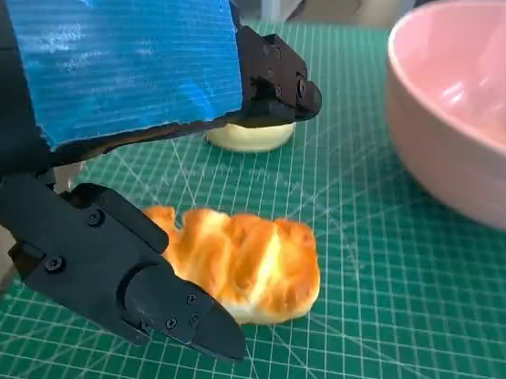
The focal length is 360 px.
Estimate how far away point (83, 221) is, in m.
0.08
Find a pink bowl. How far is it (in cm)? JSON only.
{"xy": [462, 52], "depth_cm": 28.4}
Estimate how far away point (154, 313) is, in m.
0.09
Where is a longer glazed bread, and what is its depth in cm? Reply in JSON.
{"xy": [254, 262], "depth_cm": 18.9}
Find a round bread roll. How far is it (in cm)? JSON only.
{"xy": [236, 138], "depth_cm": 29.0}
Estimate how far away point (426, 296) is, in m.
0.22
